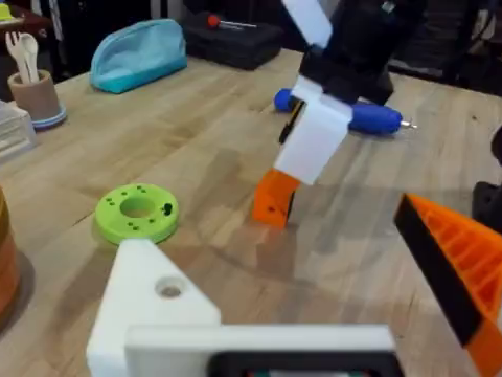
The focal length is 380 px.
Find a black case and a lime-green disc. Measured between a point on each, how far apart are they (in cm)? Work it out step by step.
Black case: at (243, 48), depth ≈ 78.4 cm
Lime-green disc: at (138, 208), depth ≈ 42.9 cm
Offset across the image ≈ 34.4 cm
Depth offset = 78.4 - 42.9 = 35.5 cm
Straight-line distance = √(offset across the image² + depth offset²) = √(34.4² + 35.5²) = 49.4 cm
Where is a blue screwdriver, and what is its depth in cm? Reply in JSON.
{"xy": [378, 119], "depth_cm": 58.9}
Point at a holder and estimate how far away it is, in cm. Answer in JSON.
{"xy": [36, 95], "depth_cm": 54.1}
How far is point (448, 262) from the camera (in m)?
0.128
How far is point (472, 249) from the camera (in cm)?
12.7
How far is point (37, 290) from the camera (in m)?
0.342
